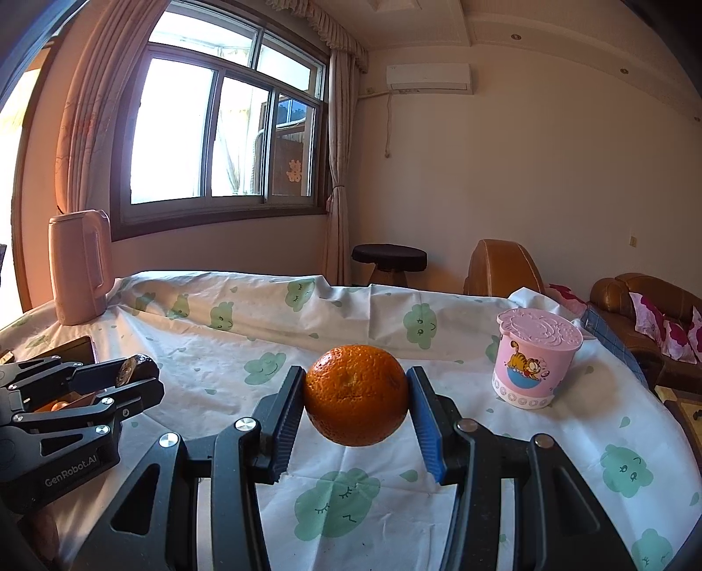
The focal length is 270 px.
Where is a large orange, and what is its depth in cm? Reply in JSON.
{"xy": [356, 397], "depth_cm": 9.6}
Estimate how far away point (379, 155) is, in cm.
227.3
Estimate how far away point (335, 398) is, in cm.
9.8
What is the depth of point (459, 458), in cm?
6.6
